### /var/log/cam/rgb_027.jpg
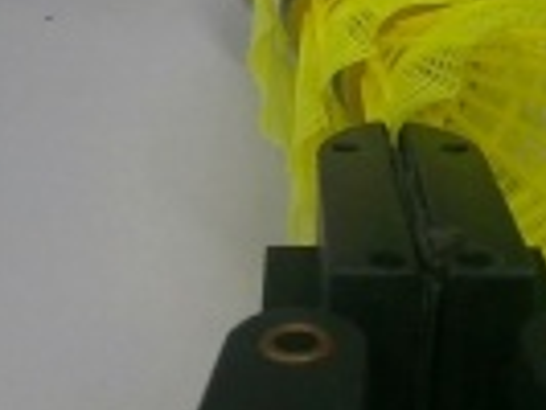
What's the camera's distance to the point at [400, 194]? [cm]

9.4

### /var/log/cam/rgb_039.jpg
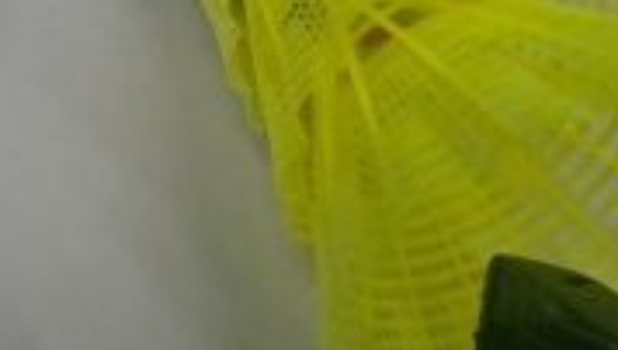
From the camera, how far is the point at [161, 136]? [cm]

14.4

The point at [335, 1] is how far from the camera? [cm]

11.6

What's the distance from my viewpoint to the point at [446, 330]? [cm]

10.8

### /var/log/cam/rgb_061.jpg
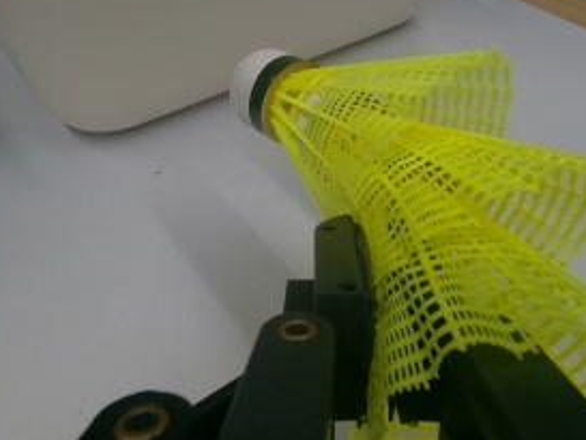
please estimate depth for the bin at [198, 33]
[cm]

21.7

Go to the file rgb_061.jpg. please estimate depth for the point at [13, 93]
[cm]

26.3

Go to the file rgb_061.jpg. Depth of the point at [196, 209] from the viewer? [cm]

20.2

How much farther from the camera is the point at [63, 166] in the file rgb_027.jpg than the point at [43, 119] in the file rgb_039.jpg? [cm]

5.5

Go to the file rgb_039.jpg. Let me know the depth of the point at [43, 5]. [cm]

16.2

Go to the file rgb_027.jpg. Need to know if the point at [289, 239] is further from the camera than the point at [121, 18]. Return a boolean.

false

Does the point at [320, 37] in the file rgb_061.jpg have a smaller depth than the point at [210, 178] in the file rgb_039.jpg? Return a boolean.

false

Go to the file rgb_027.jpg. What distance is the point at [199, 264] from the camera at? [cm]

17.2

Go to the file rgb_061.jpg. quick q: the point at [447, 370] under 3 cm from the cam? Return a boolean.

false

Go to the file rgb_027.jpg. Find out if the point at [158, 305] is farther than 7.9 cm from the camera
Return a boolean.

true

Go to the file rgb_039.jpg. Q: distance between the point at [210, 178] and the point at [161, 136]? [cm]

1.3

